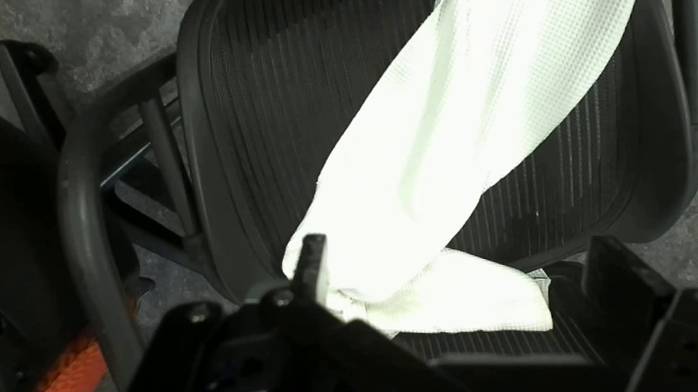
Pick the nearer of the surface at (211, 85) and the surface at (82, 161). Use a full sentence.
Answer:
Of the surface at (211, 85) and the surface at (82, 161), the shallower in depth is the surface at (82, 161).
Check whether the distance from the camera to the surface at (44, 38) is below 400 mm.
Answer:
No.
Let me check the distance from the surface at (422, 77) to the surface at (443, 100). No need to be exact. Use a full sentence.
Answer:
The actual distance between the surface at (422, 77) and the surface at (443, 100) is close to 33 mm.
